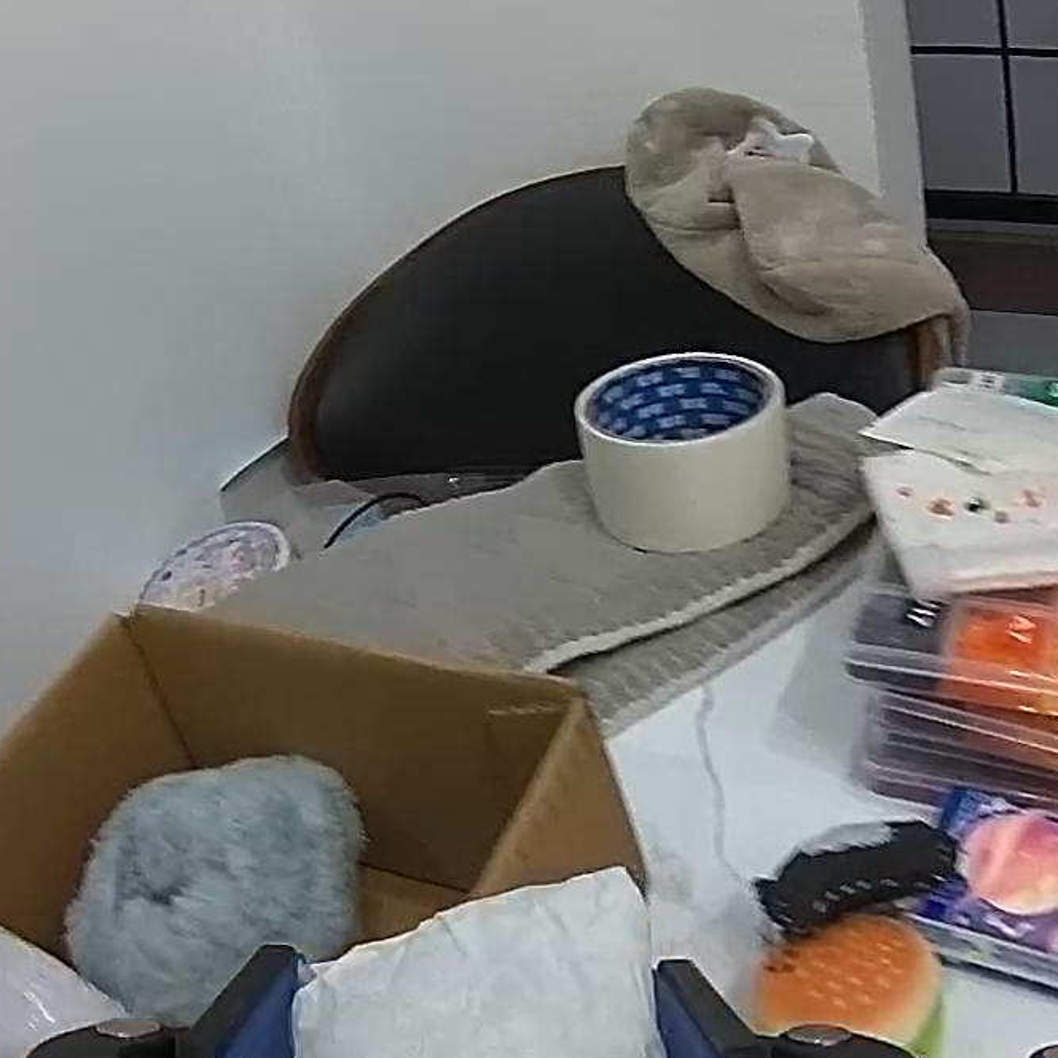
Q1. Would swinging the camera right bring the tissue pack closer to the middle of the image?
(A) no
(B) yes
A1. B

Q2. Ranking the objects by how close they appear to the image's bottom edge, closest first, does the tape roll rank above the tissue pack?
(A) no
(B) yes
A2. A

Q3. With the gripper at the image centre, which of its sides is more likely to bump the tissue pack, left or right?
(A) right
(B) left
A3. A

Q4. Suppose a laser rangefinder on the camera measures both. Which reflection returns later, the tape roll or the tissue pack?
(A) the tape roll
(B) the tissue pack
A4. A

